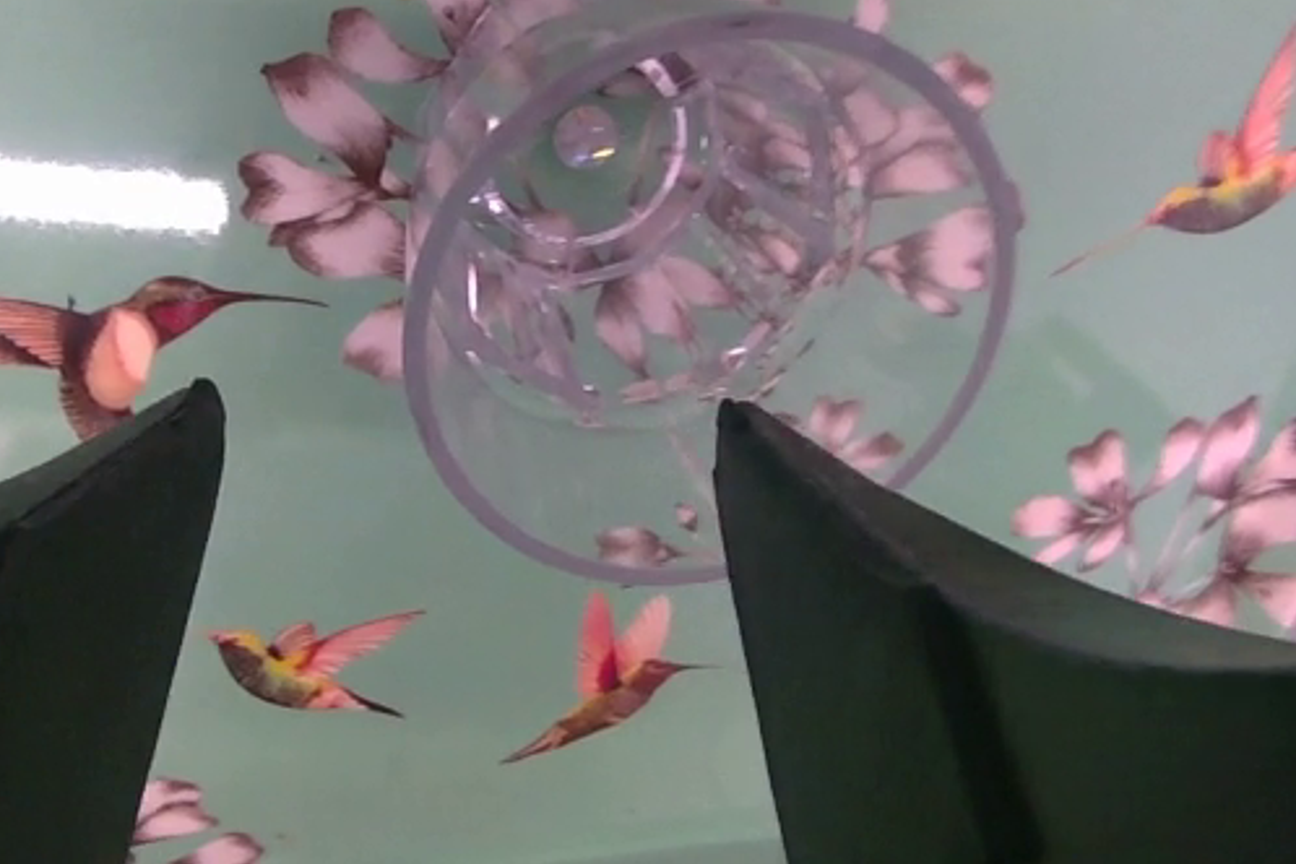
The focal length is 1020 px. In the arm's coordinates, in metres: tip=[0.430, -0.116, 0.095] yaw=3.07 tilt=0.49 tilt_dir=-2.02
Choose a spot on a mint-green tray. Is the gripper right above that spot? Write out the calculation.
Mint-green tray: pixel (84, 11)
Going straight down, the gripper lands at: (417, 245)
Offset right in the image ≈ -0.060 m
Offset up in the image ≈ 0.048 m
Image right, in the arm's axes = (cos(yaw), sin(yaw)) = (cos(3.07), sin(3.07)) = (-0.997, 0.072)
Image up, in the arm's axes = (-sin(yaw), cos(yaw)) = (-0.072, -0.997)
Move = offset right * image right + offset up * image up = -0.060 * (-0.997, 0.072) + 0.048 * (-0.072, -0.997) = (0.056, -0.052) m
Goal = tip + move = (0.430, -0.116) + (0.056, -0.052) = (0.486, -0.168) m
Length of the move = sqrt(0.056^2 + (-0.052)^2) = 0.076 m
Lined up (within 0.02 m)? 0.076 >= 0.02, so no
